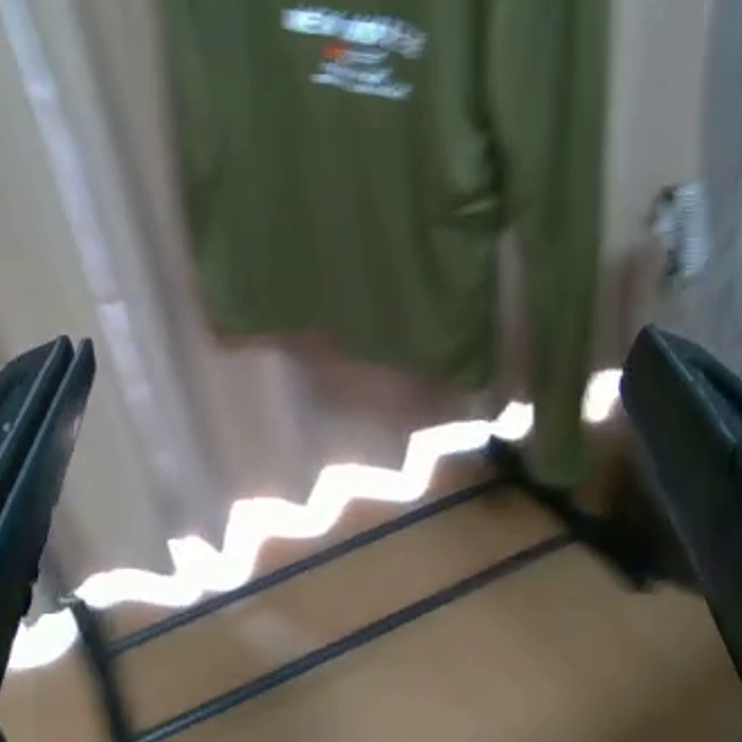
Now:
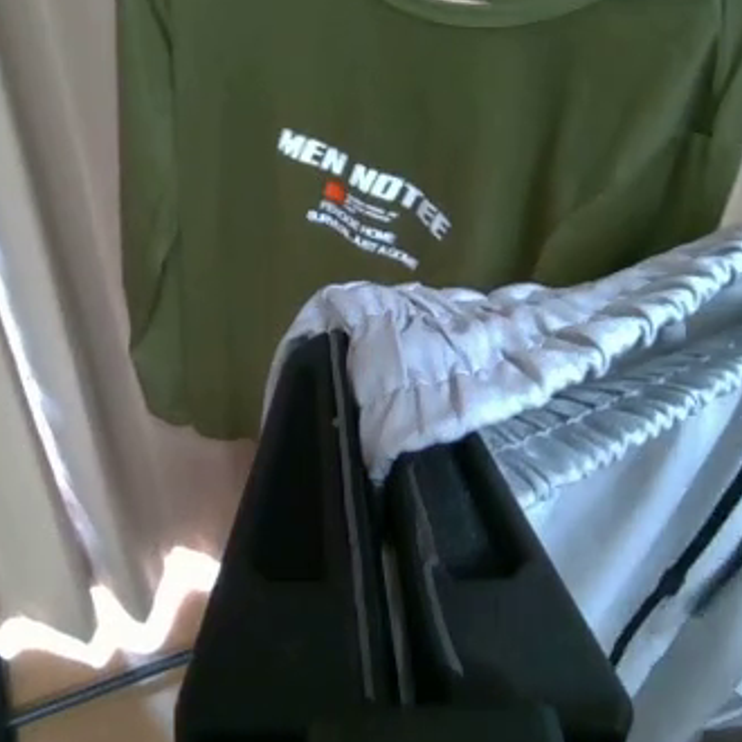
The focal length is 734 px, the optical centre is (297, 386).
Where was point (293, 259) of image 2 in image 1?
[309, 127]
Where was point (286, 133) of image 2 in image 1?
[287, 13]
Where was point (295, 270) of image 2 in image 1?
[312, 138]
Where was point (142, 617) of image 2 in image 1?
[218, 547]
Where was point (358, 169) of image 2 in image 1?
[349, 25]
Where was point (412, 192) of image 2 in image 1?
[389, 30]
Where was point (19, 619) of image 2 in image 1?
[107, 570]
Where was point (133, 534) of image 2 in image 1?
[204, 461]
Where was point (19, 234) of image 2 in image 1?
[88, 153]
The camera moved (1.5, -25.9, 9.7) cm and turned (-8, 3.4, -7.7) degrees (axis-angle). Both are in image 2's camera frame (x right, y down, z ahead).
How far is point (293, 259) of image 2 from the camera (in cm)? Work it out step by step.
Same point in image 1: (309, 127)
Lens distortion: small
Without the rotation = (309, 127) rotated by (8, -3.4, 7.7) degrees = (309, 7)
Parallax in y = 7 - 259 = -252 px
Pixels from centre = 7 - 386 = -379 px
Depth = (focal length × move down - pixels from centre × move ahead) / parallax = (734 × (-25.9) - (-379) × 9.7) / (-252) = (-19010.6 - (-3676.3)) / (-252) = -15334.3 / (-252) = 60.9 cm
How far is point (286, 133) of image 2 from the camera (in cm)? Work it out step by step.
Same point in image 1: (287, 13)
Lens distortion: small
Without the rotation = (287, 13) rotated by (8, -3.4, 7.7) degrees = (302, -128)
Parallax in y = -128 - 133 = -261 px
Pixels from centre = -128 - 386 = -514 px
Depth = (focal length × move down - pixels from centre × move ahead) / parallax = (734 × (-25.9) - (-514) × 9.7) / (-261) = (-19010.6 - (-4985.8)) / (-261) = -14024.8 / (-261) = 53.7 cm
